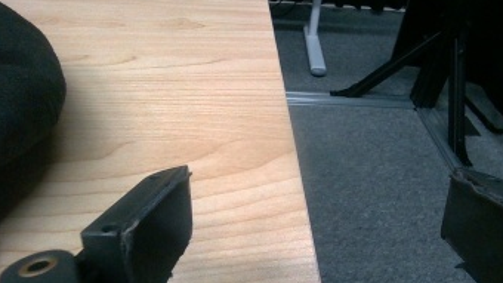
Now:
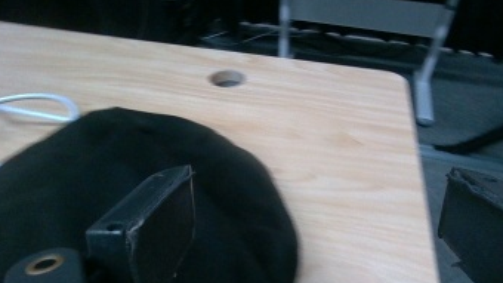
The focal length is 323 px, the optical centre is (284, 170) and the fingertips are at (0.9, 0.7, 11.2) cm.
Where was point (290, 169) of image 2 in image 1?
[103, 54]
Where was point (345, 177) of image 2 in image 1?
[178, 54]
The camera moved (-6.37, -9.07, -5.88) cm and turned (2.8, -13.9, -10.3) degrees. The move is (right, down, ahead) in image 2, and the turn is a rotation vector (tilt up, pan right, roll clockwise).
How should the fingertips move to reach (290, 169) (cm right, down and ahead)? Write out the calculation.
In image 1: (103, 54)
Lens distortion: small
With the camera's turn undone = (103, 54) rotated by (-2.8, 13.9, 10.3) degrees = (216, 60)
Disparity in y = 60 - 169 = -109 px
Pixels from centre = 60 - 170 = -110 px
Depth = (focal length * move down - pixels from centre * move ahead) / disparity = (323 * (-9.07) - (-110) * (-5.88)) / (-109) = (-2929.61 - 646.8) / (-109) = -3576.41 / (-109) = 32.8 cm
Right of the camera = (x - centre x) * depth / focal length = (290 - 284) * 32.8 / 323 = 0.6 cm
Down from the camera = (y - centre y) * depth / focal length = (169 - 170) * 32.8 / 323 = -0.1 cm
Offset = (right, down, depth) - fingertips = (0.6, -0.1, 32.8) - (0.9, 0.7, 11.2) = (-0.3, -0.8, 21.6) cm
Between the fingers? no
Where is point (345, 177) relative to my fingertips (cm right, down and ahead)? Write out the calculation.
In image 1: (178, 54)
Lens distortion: small
With the camera's turn undone = (178, 54) rotated by (-2.8, 13.9, 10.3) degrees = (280, 66)
Disparity in y = 66 - 177 = -111 px
Pixels from centre = 66 - 170 = -104 px
Depth = (focal length * move down - pixels from centre * move ahead) / disparity = (323 * (-9.07) - (-104) * (-5.88)) / (-111) = (-2929.61 - 611.52) / (-111) = -3541.13 / (-111) = 31.9 cm
Right of the camera = (x - centre x) * depth / focal length = (345 - 284) * 31.9 / 323 = 6.0 cm
Down from the camera = (y - centre y) * depth / focal length = (177 - 170) * 31.9 / 323 = 0.7 cm
Offset = (right, down, depth) - fingertips = (6.0, 0.7, 31.9) - (0.9, 0.7, 11.2) = (5.1, 0.0, 20.7) cm
Between the fingers? no
